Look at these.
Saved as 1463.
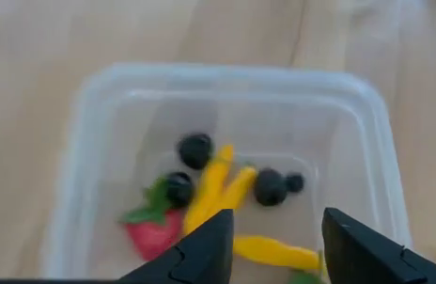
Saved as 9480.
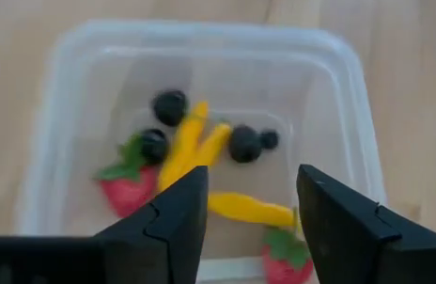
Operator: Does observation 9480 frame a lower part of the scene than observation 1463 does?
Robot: yes
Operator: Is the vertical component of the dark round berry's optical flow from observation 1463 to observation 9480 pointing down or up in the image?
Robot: up
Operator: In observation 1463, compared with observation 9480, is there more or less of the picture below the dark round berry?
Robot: less
